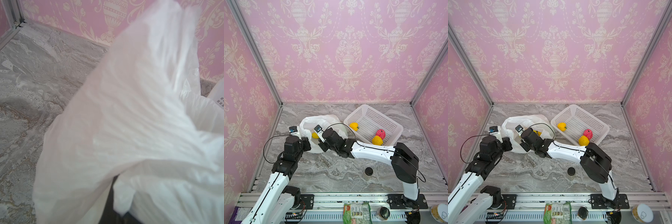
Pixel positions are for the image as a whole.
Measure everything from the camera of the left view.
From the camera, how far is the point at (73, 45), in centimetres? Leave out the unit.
43.9

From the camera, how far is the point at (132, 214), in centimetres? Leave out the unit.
6.3

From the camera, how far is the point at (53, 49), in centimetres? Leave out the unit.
40.3

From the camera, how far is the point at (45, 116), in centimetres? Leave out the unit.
29.2

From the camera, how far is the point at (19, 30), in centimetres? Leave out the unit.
40.8

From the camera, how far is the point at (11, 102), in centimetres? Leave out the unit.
29.0

